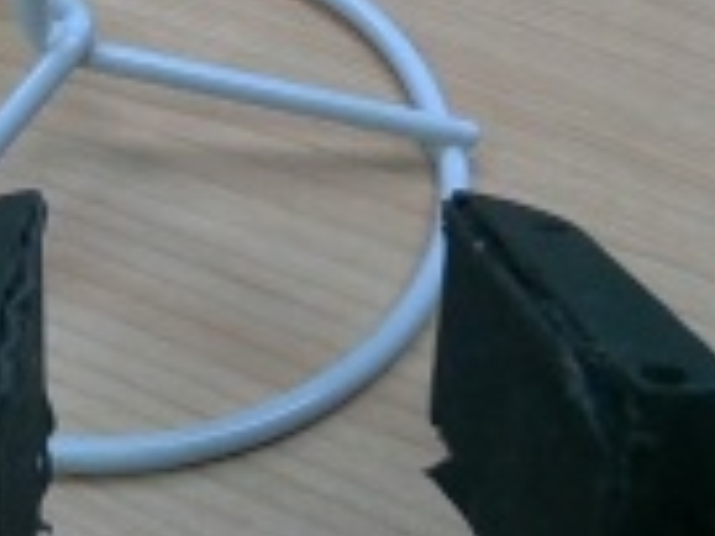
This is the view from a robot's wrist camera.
Compute the depth of the point at <622, 428> in camera coordinates.
Answer: about 7.7 cm
The point at <612, 528> or the point at <354, 465>: which one is farther away from the camera?
Answer: the point at <354, 465>
Given the point at <244, 417> and the point at <675, 265>, return the one farther from the camera.
Answer: the point at <675, 265>
Let me check the distance from the point at <244, 417> to the point at <675, 265>.
Answer: about 8.3 cm
distance camera the point at <244, 123>
Answer: about 22.1 cm
Guess how far the point at <365, 275> is from the lens.
Answer: about 20.1 cm
Estimate the real-world distance between the point at <622, 428> and the point at <612, 528>.
Answer: about 0.7 cm
